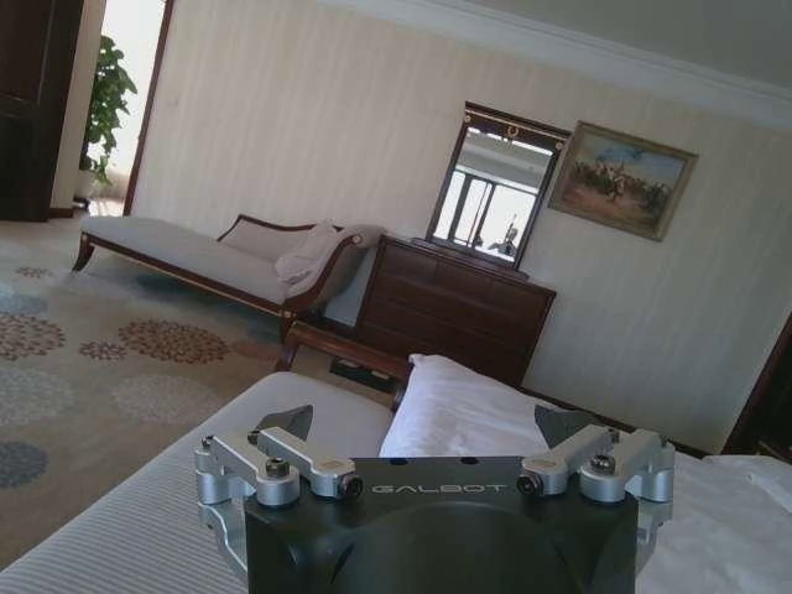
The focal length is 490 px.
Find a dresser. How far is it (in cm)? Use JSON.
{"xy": [451, 303], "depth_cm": 313.8}
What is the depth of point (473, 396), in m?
1.452
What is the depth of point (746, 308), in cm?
328.7
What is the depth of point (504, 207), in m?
3.420
